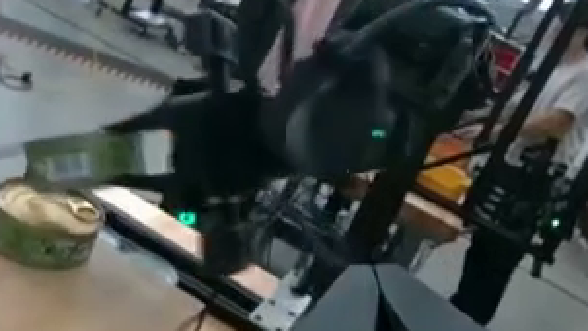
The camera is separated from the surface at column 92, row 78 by 433.8 cm.
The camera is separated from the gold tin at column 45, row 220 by 47.3 cm.
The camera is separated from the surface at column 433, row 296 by 8.8 cm.
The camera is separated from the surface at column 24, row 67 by 396.1 cm.
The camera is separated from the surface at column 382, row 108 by 34.3 cm.
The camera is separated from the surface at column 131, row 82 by 466.7 cm.
